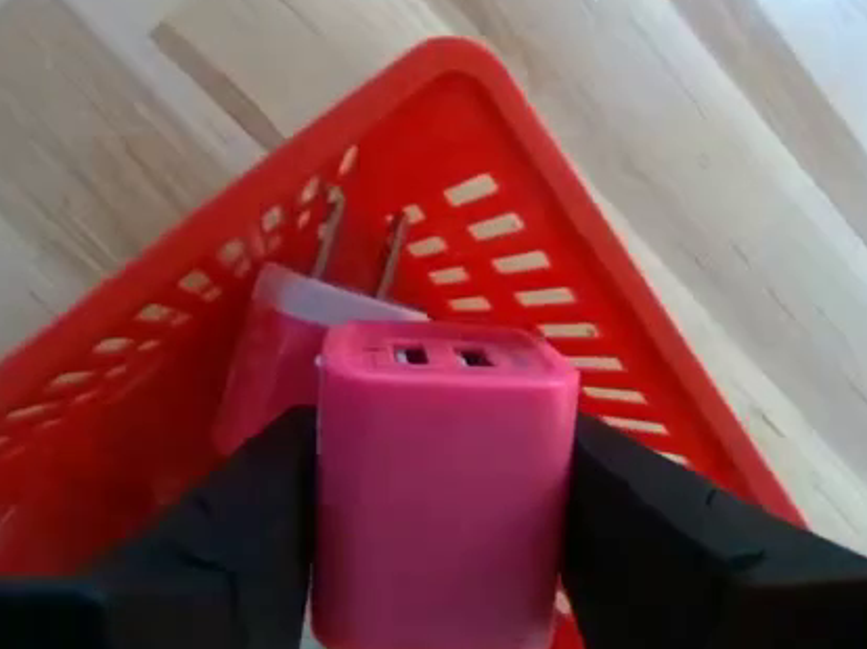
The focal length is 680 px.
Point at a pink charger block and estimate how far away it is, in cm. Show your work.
Pixel: (438, 484)
Edges: (316, 488), (565, 498)
Apparent size = √((565 - 316)² + (498 - 488)²) = 249 px
True size ≈ 3.1 cm
Depth = focal length × true size / apparent size = 680 × 3.1 / 249 = 8.5 cm
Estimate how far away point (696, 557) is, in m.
0.062
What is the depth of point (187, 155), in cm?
13.2
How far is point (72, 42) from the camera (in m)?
0.126
